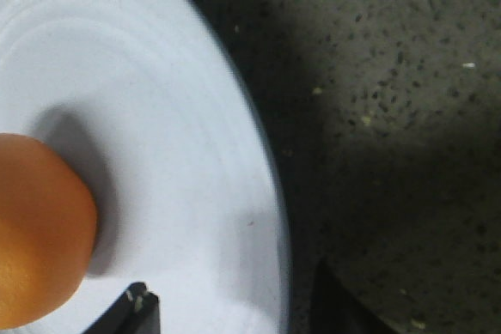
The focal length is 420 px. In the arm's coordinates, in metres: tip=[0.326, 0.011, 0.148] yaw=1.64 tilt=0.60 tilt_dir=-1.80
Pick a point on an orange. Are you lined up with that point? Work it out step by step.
Orange: at (24, 210)
Where the gripper would land, going straight down: (270, 285)
Offset right in the picture ≈ -0.079 m
Offset up in the picture ≈ 0.023 m
Picture right, in the arm's axes = (cos(yaw), sin(yaw)) = (cos(1.64), sin(1.64)) = (-0.069, 0.998)
Picture up, in the arm's axes = (-sin(yaw), cos(yaw)) = (-0.998, -0.069)
Move = offset right × picture right + offset up × picture up = -0.079 × (-0.069, 0.998) + 0.023 × (-0.998, -0.069) = (-0.018, -0.080) m
Target = tip + move = (0.326, 0.011) + (-0.018, -0.080) = (0.308, -0.069) m
Distance to move = √((-0.018)² + (-0.080)²) = 0.082 m
Lined up (within 0.02 m)? 0.082 ≥ 0.02, so no
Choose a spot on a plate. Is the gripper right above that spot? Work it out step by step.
Plate: at (127, 85)
Where the gripper would land, going straight down: (270, 285)
Offset right in the picture ≈ -0.063 m
Offset up in the picture ≈ 0.065 m
Picture right, in the arm's axes = (cos(yaw), sin(yaw)) = (cos(1.64), sin(1.64)) = (-0.069, 0.998)
Picture up, in the arm's axes = (-sin(yaw), cos(yaw)) = (-0.998, -0.069)
Move = offset right × picture right + offset up × picture up = -0.063 × (-0.069, 0.998) + 0.065 × (-0.998, -0.069) = (-0.061, -0.067) m
Target = tip + move = (0.326, 0.011) + (-0.061, -0.067) = (0.265, -0.056) m
Distance to move = √((-0.061)² + (-0.067)²) = 0.091 m
Lined up (within 0.02 m)? 0.091 ≥ 0.02, so no
